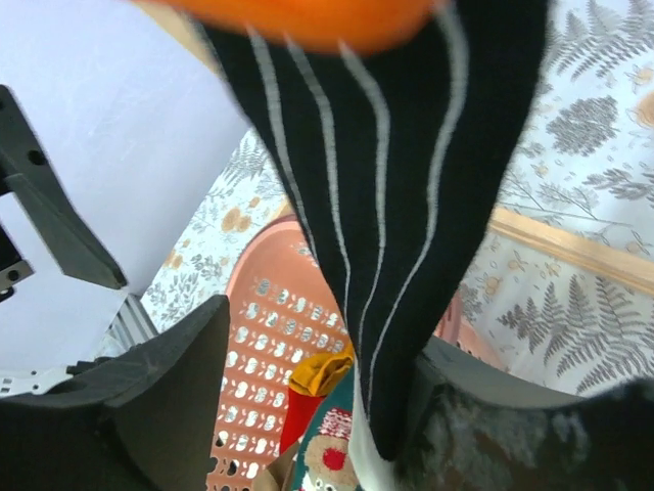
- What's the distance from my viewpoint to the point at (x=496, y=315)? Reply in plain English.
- Along the camera's viewing axis, the point at (x=496, y=315) is 39.6 cm out.
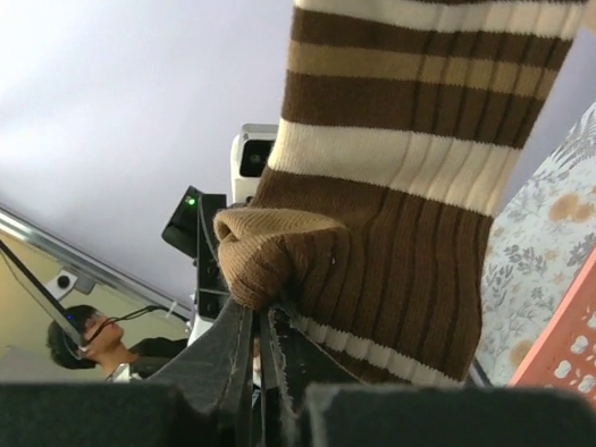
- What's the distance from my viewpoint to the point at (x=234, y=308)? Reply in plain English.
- Along the camera's viewing axis, the point at (x=234, y=308) is 11.7 cm out.
